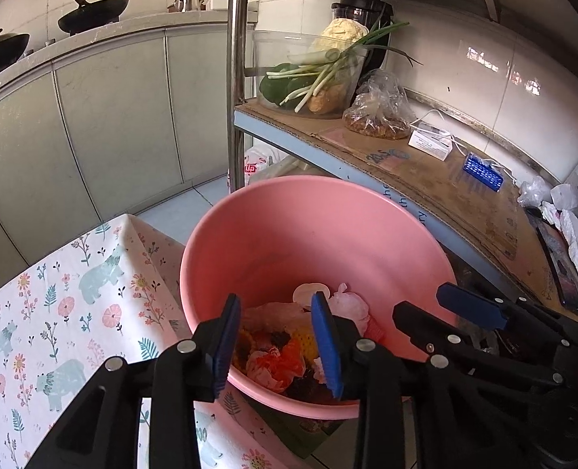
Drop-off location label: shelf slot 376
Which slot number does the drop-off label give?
Shelf slot 376
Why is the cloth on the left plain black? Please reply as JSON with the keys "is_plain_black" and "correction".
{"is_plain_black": false, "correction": "The cloth is white with a printed pattern of flowers, leaves and animals."}
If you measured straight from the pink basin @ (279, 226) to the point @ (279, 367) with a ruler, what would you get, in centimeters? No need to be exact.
15 centimeters
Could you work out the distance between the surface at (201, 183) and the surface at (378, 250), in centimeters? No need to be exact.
97 centimeters
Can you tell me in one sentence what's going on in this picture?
A black gripper with blue-tipped fingers is held over a round pink container with crumpled wrappers and other scraps inside, in a kitchen with a patterned cloth on the left and vegetables on a shelf behind.
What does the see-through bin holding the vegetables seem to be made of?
Clear plastic
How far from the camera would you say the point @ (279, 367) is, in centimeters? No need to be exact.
23 centimeters
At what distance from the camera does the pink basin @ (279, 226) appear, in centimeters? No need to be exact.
28 centimeters
